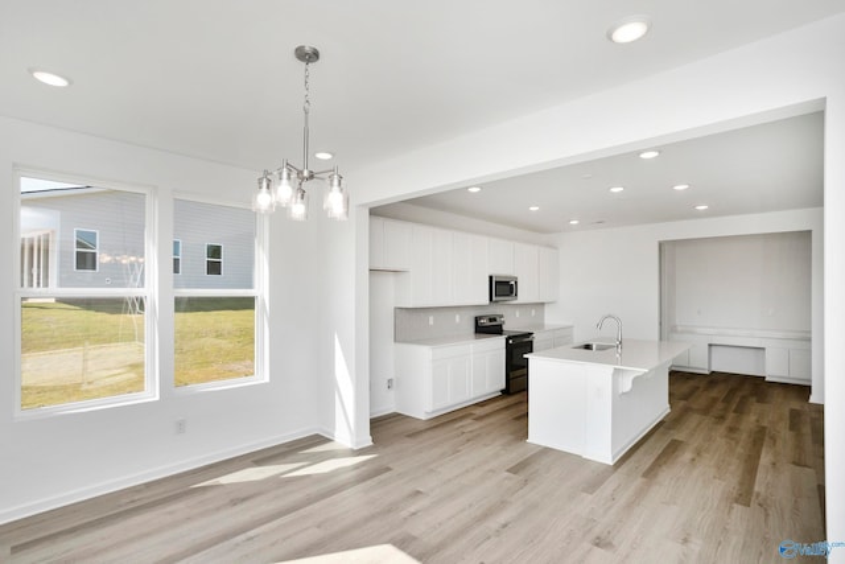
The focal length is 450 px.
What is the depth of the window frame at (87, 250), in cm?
330.9
